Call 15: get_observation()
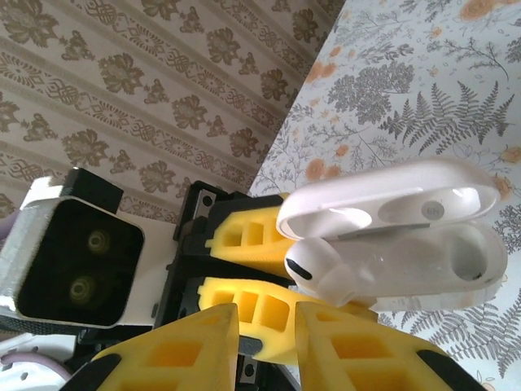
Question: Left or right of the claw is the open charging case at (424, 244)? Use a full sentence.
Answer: Relative to the end effector, the open charging case at (424, 244) falls on the right.

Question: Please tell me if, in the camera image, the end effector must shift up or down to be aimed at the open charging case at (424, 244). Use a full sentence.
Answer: The gripper, to aim squarely at the open charging case at (424, 244), must move in the image up.

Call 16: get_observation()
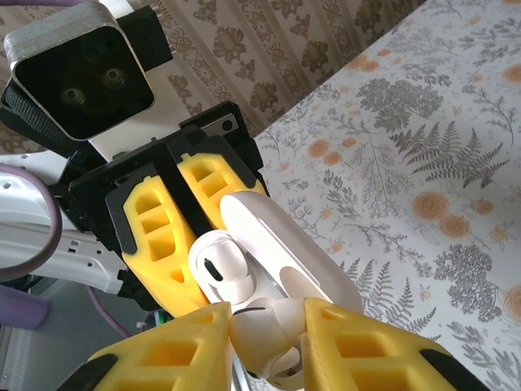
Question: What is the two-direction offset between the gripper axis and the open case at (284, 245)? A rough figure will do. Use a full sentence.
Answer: The sideways and vertical offset from the gripper's axis to the open case at (284, 245) is 0.01 m right and 0.02 m up.

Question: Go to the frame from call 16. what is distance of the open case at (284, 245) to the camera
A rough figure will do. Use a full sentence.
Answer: The open case at (284, 245) appears at a camera distance of 0.09 m.

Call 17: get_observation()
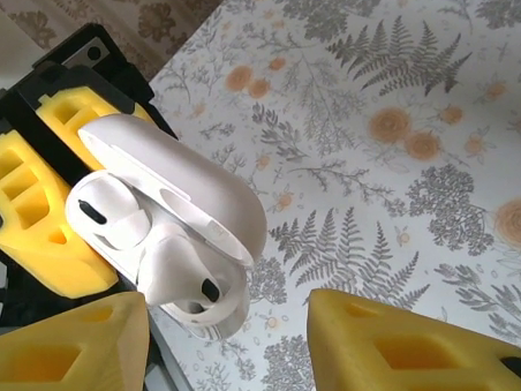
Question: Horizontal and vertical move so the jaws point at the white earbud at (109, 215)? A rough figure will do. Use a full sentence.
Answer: To center the white earbud at (109, 215) on the tool axis, the gripper moves 0.03 m left and 0.00 m up.

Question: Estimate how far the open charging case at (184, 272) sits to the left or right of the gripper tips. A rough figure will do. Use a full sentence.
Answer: The side-to-side move that centers the gripper on the open charging case at (184, 272) is 0.01 m left.

